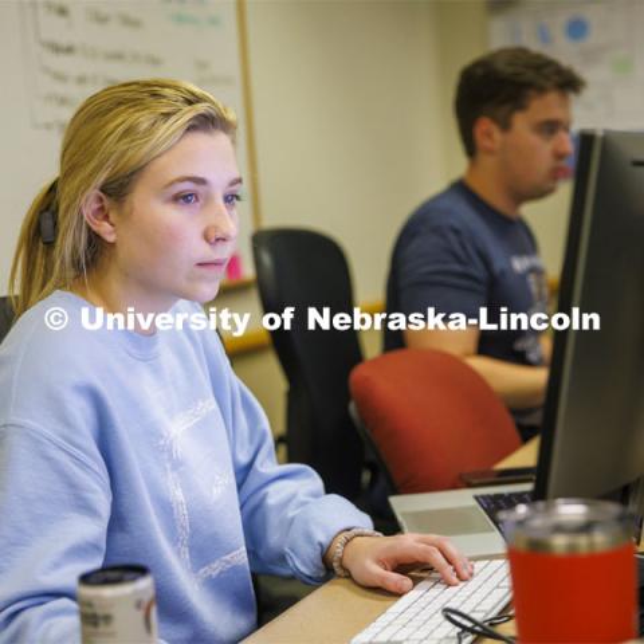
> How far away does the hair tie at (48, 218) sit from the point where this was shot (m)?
~1.641 m
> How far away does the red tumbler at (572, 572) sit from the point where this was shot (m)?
~1.199 m
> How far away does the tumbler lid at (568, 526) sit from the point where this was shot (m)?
~1.210 m
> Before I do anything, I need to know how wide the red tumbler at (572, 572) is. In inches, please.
~3.8 in
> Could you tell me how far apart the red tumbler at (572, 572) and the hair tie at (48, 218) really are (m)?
~0.710 m
